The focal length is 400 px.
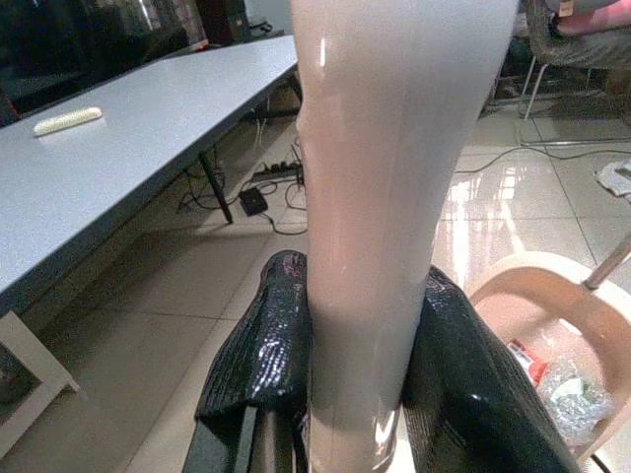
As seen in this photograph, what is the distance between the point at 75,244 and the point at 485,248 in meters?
1.079

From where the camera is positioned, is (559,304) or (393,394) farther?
(559,304)

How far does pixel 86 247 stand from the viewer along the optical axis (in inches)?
16.01

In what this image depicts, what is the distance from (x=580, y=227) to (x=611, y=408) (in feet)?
2.751

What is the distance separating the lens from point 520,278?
22.34 inches

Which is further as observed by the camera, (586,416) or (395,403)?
(586,416)

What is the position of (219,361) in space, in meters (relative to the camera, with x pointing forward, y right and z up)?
(0.061, -0.015, -0.019)

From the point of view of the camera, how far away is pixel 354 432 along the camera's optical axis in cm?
8.3

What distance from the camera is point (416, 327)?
2.76 inches

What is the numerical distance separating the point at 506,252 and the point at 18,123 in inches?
51.51

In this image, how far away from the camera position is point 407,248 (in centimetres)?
6.0

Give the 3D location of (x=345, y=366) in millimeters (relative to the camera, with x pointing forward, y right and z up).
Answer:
(73, 5, -24)

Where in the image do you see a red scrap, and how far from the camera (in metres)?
(536, 371), 0.548 metres

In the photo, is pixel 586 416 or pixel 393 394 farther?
pixel 586 416

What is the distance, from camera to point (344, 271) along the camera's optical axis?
0.208 ft

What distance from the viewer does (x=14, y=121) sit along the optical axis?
104.4 centimetres

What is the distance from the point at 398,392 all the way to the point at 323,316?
0.084 feet

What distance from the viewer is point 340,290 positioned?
6.5 centimetres
